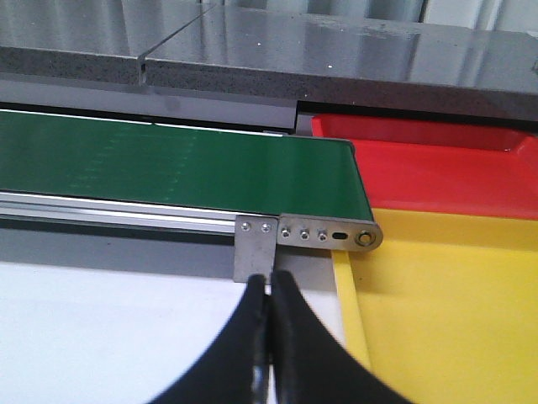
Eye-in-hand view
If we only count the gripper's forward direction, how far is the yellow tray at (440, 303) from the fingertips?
193 mm.
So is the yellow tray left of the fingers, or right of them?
Right.
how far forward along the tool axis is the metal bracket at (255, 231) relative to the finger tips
194 mm.
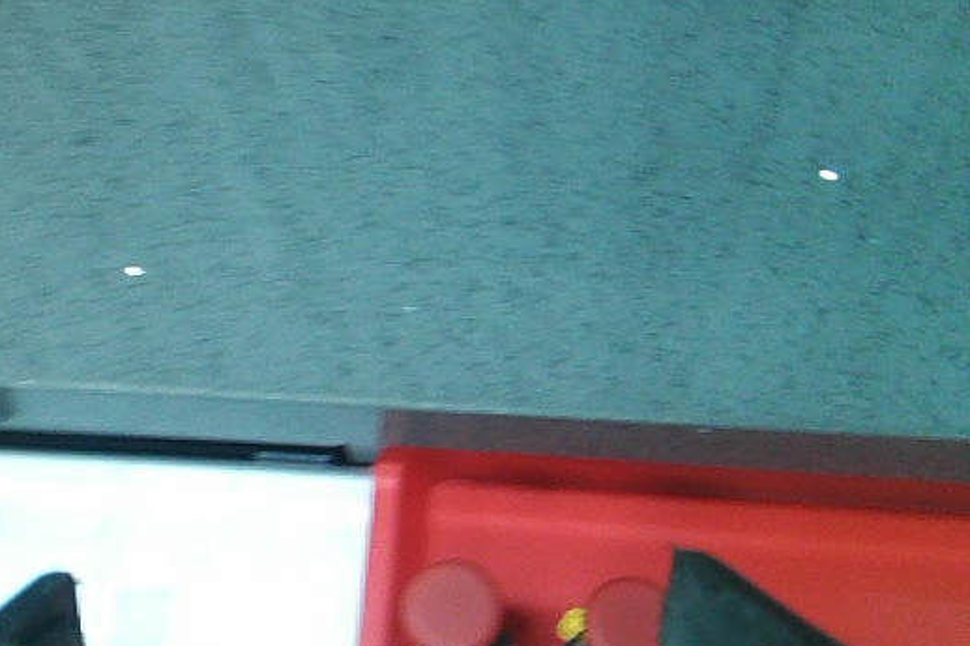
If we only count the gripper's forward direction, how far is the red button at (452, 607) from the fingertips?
199 mm.
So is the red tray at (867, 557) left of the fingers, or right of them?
Right.
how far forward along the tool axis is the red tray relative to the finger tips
262 mm.
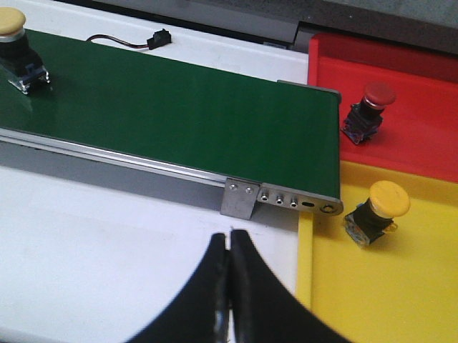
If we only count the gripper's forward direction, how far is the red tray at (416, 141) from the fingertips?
363 mm.
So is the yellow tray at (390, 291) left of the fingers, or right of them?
Right.
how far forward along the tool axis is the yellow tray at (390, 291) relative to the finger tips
189 mm.
